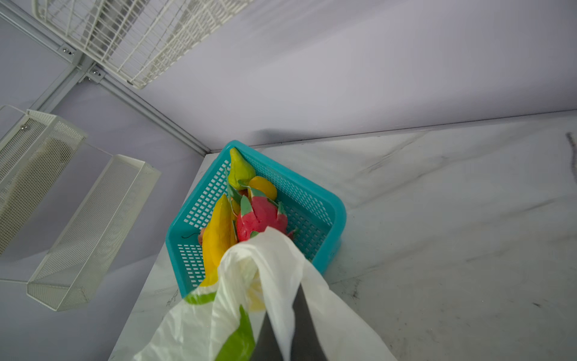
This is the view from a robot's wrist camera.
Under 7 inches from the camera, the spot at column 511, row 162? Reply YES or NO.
NO
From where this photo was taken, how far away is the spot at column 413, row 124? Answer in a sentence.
It's about 14.4 inches away.
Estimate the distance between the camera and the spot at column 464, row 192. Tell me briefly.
Maybe 10.7 inches.
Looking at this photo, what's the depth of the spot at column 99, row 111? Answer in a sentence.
It's about 22.1 inches away.
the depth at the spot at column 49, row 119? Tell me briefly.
Roughly 15.7 inches.
